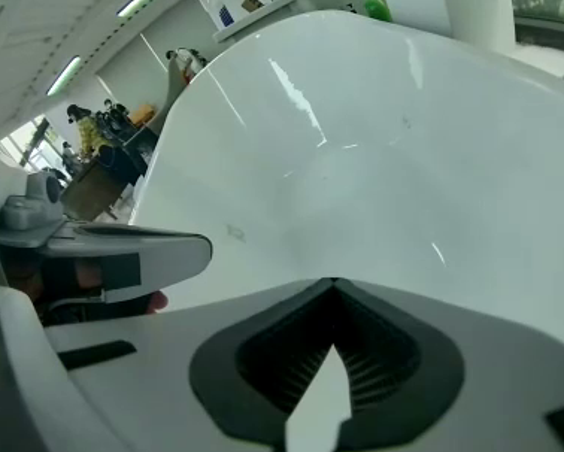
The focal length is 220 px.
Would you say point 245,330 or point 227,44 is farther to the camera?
point 227,44

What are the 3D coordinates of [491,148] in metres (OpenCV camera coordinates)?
(0.265, -0.087, 0.199)

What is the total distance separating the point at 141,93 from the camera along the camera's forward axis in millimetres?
4495

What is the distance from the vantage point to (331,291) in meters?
0.102

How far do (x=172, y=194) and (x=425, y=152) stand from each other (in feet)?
1.774

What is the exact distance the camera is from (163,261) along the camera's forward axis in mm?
139

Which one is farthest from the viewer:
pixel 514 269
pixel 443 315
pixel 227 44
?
pixel 227 44

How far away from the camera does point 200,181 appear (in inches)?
22.72

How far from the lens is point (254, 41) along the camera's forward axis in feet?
2.455

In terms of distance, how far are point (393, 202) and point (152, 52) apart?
611.8cm

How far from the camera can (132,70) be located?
4.209 metres

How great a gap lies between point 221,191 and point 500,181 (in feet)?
2.060

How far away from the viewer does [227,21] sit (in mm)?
892

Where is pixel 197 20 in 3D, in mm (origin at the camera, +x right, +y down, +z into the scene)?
(-2079, -4194, 3591)

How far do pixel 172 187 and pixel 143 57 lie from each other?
5981 millimetres

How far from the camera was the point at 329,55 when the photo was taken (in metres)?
0.638

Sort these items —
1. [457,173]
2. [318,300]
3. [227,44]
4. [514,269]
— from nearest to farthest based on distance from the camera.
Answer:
[318,300], [514,269], [457,173], [227,44]

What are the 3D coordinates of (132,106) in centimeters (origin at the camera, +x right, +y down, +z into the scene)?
(-371.9, -258.6, 461.1)

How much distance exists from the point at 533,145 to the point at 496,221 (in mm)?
158

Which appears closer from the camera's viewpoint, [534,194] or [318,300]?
[318,300]

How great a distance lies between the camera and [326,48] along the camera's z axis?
2.068ft

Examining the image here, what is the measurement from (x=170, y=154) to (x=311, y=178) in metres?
0.484

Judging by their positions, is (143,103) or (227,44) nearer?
(227,44)
